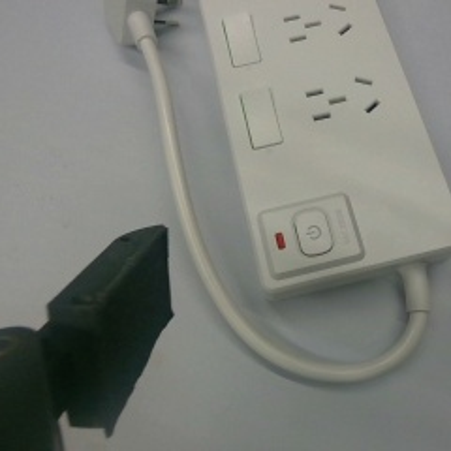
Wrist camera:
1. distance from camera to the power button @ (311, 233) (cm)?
16.2 centimetres
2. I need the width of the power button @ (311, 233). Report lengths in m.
0.012 metres
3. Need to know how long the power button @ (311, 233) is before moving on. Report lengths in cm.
1.7 centimetres
